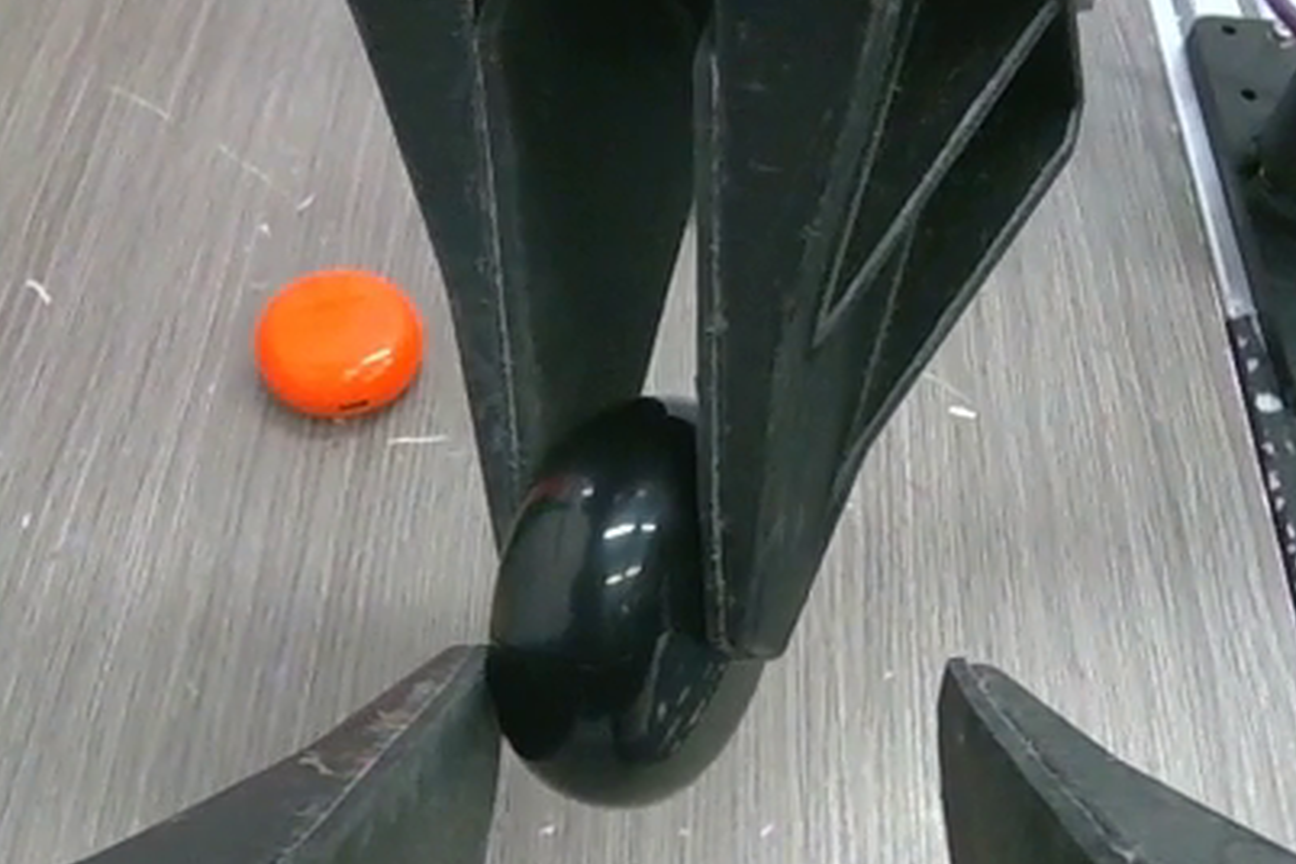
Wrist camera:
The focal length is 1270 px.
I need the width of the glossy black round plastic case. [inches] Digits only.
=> 0.9
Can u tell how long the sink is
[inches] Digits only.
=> sink not visible
